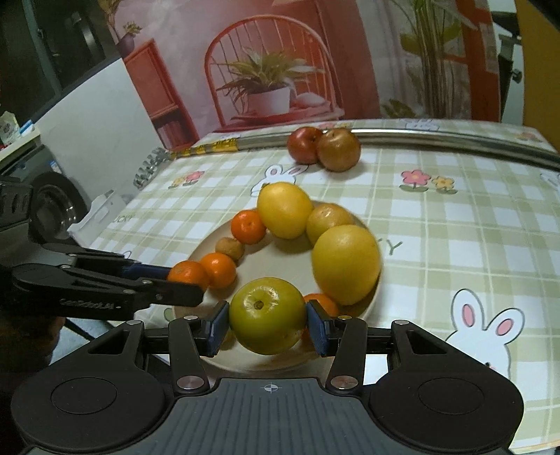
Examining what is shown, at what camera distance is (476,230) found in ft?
0.702

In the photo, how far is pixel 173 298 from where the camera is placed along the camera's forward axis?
17.9cm

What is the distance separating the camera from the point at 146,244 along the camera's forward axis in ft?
1.262

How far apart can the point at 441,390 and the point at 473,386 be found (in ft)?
0.034

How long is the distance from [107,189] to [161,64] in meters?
0.957

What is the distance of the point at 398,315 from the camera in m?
0.190

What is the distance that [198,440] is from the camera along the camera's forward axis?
4.0 centimetres

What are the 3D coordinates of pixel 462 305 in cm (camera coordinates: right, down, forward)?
(16.0, 4.8, 17.2)

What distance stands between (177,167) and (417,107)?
0.673 metres

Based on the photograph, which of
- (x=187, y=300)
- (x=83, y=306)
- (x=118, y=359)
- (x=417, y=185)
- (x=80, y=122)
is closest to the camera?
(x=118, y=359)

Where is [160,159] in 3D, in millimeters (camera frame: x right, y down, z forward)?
(-316, -253, 688)

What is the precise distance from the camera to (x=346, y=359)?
6.9 cm

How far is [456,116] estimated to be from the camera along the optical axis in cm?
53.1

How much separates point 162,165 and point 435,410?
2.555 feet

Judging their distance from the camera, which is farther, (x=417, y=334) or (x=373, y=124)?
(x=373, y=124)

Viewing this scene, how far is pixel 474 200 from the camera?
0.793 feet

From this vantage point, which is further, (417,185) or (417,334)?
(417,185)

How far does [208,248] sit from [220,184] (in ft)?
0.629

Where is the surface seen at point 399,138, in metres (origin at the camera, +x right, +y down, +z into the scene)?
(0.209, -0.174, 0.358)

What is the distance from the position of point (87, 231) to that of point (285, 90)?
1058 mm

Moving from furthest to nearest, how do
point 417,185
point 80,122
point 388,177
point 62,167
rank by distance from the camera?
1. point 62,167
2. point 80,122
3. point 388,177
4. point 417,185

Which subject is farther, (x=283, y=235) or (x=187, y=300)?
(x=283, y=235)

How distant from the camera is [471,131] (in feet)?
1.166
